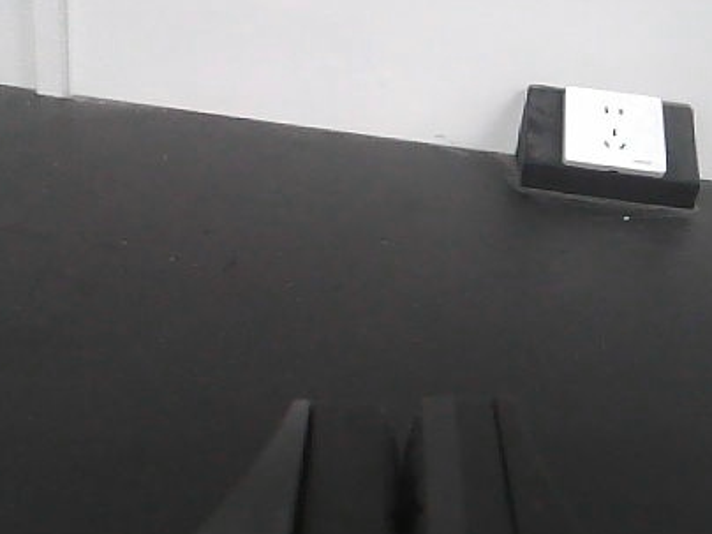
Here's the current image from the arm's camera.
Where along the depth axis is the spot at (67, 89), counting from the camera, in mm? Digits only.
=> 804
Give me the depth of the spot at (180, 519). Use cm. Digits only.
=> 34.7
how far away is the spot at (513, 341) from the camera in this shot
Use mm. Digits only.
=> 491
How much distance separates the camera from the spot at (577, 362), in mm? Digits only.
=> 477
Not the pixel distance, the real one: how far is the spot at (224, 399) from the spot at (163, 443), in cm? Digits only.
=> 4.1
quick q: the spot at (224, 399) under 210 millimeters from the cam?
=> no
